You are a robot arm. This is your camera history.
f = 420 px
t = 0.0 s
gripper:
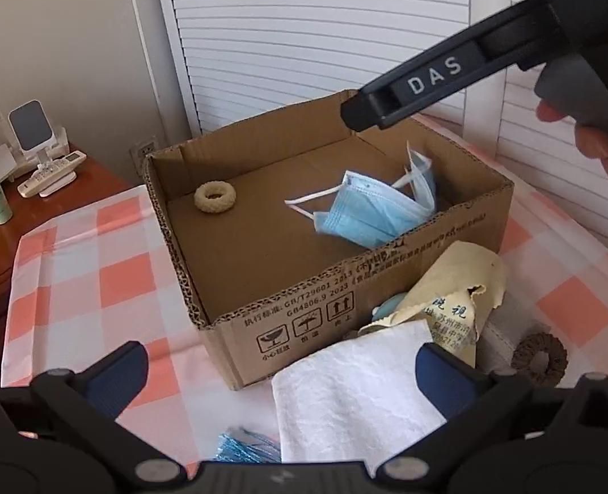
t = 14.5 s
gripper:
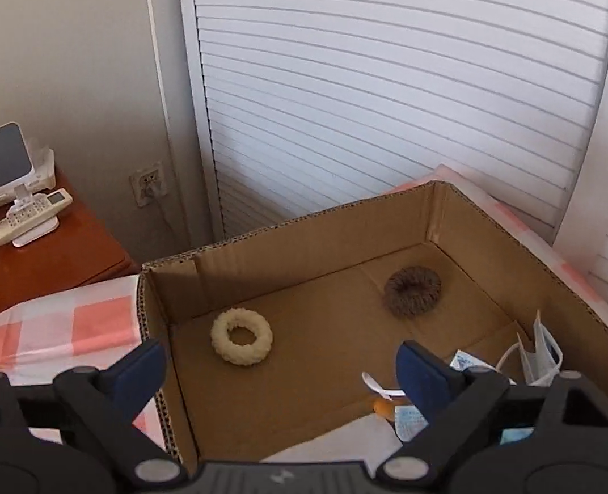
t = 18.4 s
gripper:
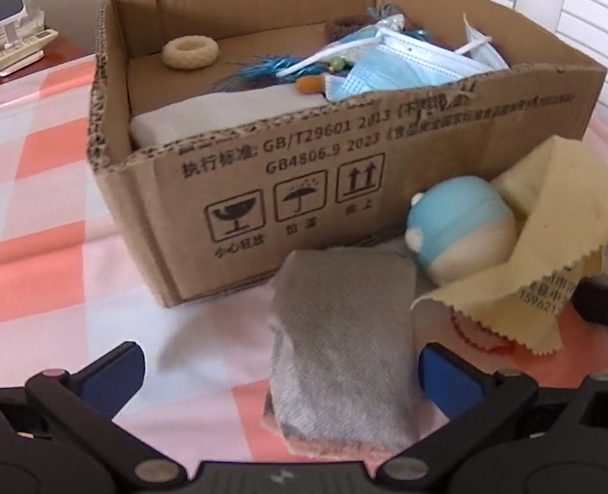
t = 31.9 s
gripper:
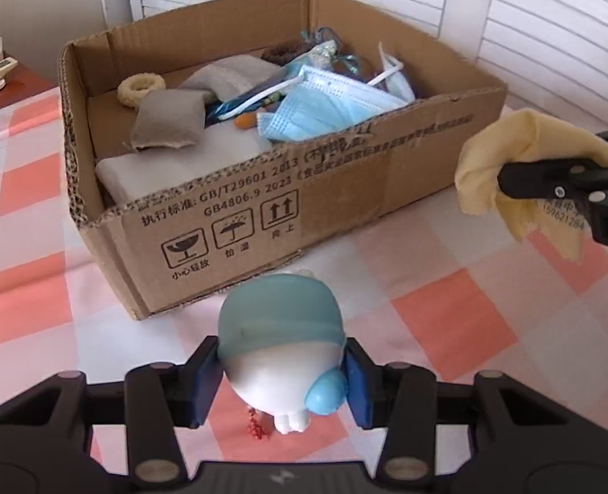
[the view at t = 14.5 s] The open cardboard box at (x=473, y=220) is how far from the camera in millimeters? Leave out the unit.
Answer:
316
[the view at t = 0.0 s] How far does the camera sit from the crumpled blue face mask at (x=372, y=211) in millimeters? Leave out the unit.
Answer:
342
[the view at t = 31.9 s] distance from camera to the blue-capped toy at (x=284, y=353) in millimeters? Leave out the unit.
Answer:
123
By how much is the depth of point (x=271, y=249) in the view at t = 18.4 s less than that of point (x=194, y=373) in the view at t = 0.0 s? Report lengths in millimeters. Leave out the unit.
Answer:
130
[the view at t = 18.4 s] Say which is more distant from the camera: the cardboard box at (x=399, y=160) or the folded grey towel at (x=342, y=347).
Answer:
cardboard box
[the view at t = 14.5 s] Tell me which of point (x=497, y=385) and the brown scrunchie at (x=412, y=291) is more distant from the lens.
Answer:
brown scrunchie at (x=412, y=291)
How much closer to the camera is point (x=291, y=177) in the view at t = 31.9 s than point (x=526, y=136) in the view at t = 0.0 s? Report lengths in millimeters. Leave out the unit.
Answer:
270
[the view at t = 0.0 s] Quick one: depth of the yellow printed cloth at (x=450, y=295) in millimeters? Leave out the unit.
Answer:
246
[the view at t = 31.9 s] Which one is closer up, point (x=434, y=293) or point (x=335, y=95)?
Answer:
point (x=434, y=293)
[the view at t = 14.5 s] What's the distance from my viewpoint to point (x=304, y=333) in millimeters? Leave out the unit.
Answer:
303
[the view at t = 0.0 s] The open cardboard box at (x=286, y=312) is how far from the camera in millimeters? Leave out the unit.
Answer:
250
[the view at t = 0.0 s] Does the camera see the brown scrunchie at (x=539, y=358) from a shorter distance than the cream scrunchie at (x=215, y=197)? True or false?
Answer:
true
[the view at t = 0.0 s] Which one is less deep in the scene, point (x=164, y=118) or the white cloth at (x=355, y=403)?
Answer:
white cloth at (x=355, y=403)
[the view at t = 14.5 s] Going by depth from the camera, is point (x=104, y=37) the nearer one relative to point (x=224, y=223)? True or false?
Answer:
true
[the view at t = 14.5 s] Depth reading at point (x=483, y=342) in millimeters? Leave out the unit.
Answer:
284
